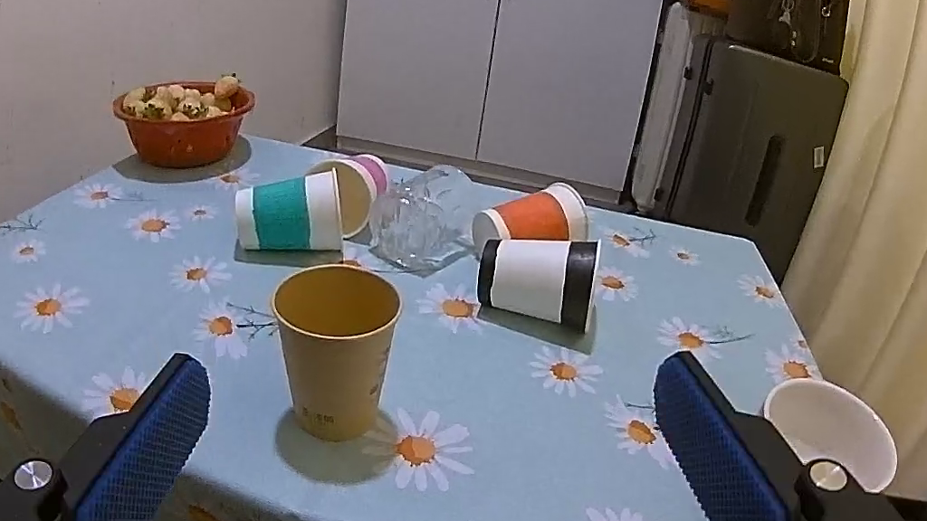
In image terms, the vertical direction the teal-banded cup located at (296, 213) must move to reach the brown paper cup located at (336, 315) is down.
For horizontal centring in the image, the teal-banded cup located at (296, 213) has to move to the right.
